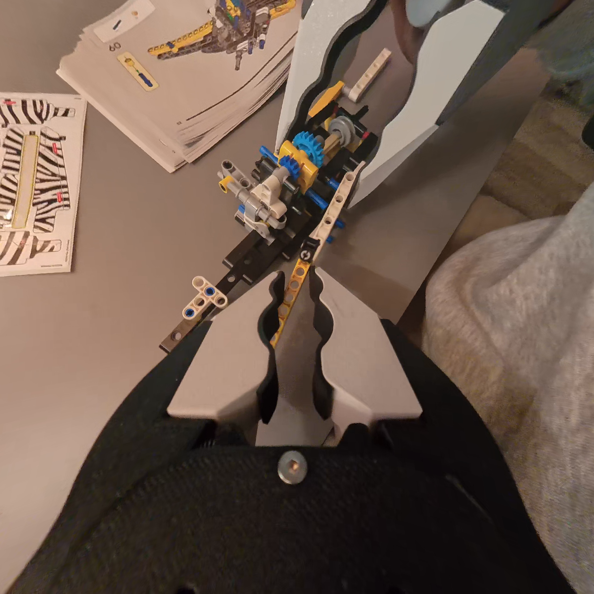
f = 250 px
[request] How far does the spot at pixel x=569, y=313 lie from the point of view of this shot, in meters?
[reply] It's roughly 0.140 meters from the lens.
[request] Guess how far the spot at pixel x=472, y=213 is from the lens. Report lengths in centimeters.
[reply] I'd estimate 23.4 centimeters.
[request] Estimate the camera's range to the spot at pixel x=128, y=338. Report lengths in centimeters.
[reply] Roughly 16.3 centimeters from the viewpoint.
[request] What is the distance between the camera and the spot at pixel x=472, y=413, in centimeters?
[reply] That's 6.4 centimeters.
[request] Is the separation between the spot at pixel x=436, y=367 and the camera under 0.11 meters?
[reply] yes
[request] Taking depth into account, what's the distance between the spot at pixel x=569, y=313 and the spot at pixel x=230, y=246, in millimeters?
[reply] About 212 millimeters apart.
